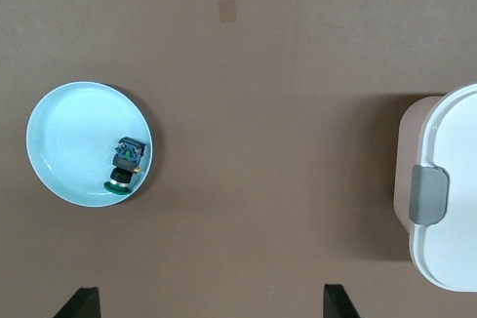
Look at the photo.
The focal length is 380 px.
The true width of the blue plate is 7 inches.
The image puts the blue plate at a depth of 22 inches.
